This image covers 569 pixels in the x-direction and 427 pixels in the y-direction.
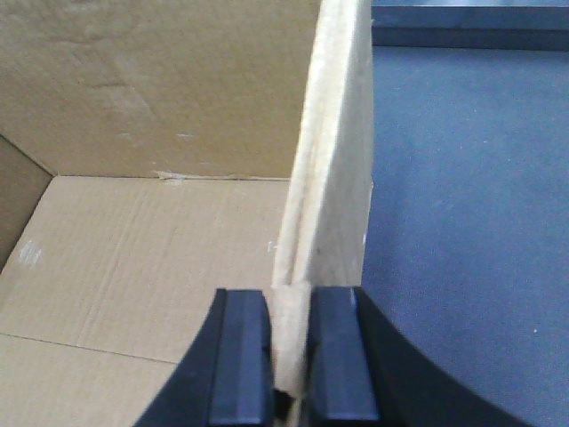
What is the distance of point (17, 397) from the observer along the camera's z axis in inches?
12.15

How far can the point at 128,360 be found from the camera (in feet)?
1.00

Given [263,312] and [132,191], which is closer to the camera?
[263,312]

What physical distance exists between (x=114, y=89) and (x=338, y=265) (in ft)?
0.73

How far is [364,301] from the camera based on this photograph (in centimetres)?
9.8

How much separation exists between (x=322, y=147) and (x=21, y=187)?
0.38 m

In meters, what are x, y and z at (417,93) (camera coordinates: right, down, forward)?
(0.209, -0.164, 0.699)

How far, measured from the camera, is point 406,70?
0.72 metres

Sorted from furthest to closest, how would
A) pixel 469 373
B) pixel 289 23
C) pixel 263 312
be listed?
1. pixel 469 373
2. pixel 289 23
3. pixel 263 312

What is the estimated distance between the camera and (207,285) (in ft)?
1.04

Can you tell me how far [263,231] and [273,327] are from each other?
9.44 inches

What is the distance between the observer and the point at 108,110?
31.2cm

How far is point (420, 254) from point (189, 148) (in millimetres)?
328

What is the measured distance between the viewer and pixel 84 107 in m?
0.31

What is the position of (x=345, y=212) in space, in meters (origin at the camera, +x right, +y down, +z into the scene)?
(0.019, 0.004, 0.137)

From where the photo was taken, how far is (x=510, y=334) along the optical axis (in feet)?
1.53

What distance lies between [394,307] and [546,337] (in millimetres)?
152

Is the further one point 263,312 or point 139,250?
point 139,250

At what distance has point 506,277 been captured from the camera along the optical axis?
50.3cm

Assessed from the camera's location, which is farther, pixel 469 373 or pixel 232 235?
pixel 469 373

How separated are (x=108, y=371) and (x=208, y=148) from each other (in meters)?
0.17

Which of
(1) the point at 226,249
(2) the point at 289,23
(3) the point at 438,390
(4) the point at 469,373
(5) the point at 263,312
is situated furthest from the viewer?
(4) the point at 469,373

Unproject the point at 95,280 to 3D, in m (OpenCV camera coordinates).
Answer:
(-0.148, 0.065, 0.346)
